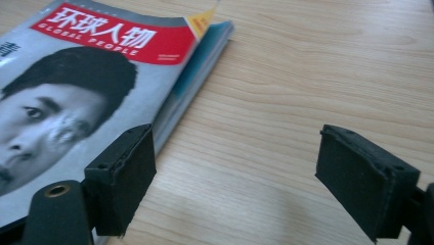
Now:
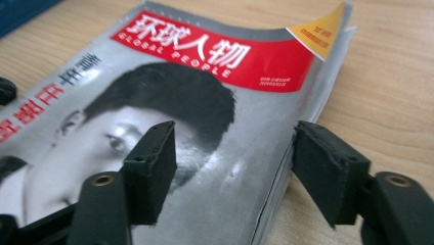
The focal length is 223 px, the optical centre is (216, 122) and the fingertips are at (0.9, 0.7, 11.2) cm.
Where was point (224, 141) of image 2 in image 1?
[124, 102]
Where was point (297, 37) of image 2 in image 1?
[190, 24]
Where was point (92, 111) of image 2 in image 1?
[11, 90]
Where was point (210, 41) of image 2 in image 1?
[123, 28]
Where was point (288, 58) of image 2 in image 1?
[180, 40]
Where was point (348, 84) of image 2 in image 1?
[228, 55]
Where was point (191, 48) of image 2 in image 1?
[107, 34]
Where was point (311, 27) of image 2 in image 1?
[199, 17]
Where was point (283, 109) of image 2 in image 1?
[170, 76]
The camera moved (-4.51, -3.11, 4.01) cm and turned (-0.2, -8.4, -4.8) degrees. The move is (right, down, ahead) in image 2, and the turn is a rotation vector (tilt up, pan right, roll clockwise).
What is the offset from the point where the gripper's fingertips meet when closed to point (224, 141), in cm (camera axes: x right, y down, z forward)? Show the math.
In image 1: (124, 102)
Lens distortion: small
Without the rotation = (124, 102) rotated by (0.2, 8.4, 4.8) degrees = (162, 96)
Disparity in x = 162 - 224 = -62 px
Pixels from centre = 162 - 216 = -54 px
Depth = (focal length · move right - pixels from centre · move ahead) / disparity = (223 · (-4.51) - (-54) · 4.01) / (-62) = (-1005.73 - (-216.54)) / (-62) = -789.19 / (-62) = 12.7 cm
Right of the camera = (x - centre x) · depth / focal length = (224 - 216) · 12.7 / 223 = 0.5 cm
Down from the camera = (y - centre y) · depth / focal length = (141 - 122) · 12.7 / 223 = 1.1 cm
From the fingertips = (right, down, depth) - fingertips = (0.5, 1.1, 12.7) - (0.9, 0.7, 11.2) = (-0.4, 0.4, 1.5) cm
Between the fingers? maybe
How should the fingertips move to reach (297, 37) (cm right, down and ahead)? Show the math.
In image 1: (190, 24)
Lens distortion: small
Without the rotation = (190, 24) rotated by (0.2, 8.4, 4.8) degrees = (231, 23)
Disparity in x = 231 - 297 = -66 px
Pixels from centre = 231 - 216 = 15 px
Depth = (focal length · move right - pixels from centre · move ahead) / disparity = (223 · (-4.51) - 15 · 4.01) / (-66) = (-1005.73 - 60.15) / (-66) = -1065.88 / (-66) = 16.1 cm
Right of the camera = (x - centre x) · depth / focal length = (297 - 216) · 16.1 / 223 = 5.8 cm
Down from the camera = (y - centre y) · depth / focal length = (37 - 122) · 16.1 / 223 = -6.1 cm
From the fingertips = (right, down, depth) - fingertips = (5.8, -6.1, 16.1) - (0.9, 0.7, 11.2) = (4.9, -6.8, 4.9) cm
Between the fingers? no
